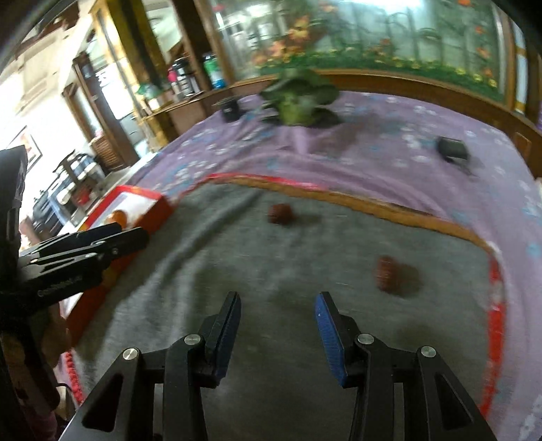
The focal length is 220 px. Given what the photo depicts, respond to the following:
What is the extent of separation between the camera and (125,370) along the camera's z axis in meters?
0.05

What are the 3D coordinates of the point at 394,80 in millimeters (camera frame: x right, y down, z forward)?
(621, -749, 809)

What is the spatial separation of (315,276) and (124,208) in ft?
1.23

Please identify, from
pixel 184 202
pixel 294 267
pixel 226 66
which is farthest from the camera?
pixel 226 66

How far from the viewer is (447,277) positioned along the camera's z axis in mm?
128

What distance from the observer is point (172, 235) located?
247 mm

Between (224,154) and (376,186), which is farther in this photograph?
(224,154)

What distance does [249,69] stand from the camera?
121.1cm

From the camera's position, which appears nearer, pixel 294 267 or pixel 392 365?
pixel 392 365

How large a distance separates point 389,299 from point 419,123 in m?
0.38

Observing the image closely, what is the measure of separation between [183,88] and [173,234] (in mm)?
1815

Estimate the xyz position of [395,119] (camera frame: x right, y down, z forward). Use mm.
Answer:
(245, -210, 347)

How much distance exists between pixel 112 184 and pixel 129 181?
11.126 feet

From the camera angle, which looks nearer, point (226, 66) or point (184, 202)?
point (184, 202)

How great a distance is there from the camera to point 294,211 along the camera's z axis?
0.720 feet

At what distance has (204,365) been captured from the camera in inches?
2.40

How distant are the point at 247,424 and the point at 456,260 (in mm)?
208

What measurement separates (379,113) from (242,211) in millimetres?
365

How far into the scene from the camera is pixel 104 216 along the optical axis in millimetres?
369

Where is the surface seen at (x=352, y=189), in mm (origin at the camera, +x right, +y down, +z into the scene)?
(87, -34, 219)

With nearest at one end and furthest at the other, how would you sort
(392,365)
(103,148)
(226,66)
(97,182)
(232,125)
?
1. (392,365)
2. (232,125)
3. (226,66)
4. (97,182)
5. (103,148)

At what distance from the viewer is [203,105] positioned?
53.53 inches

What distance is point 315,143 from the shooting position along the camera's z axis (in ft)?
0.96
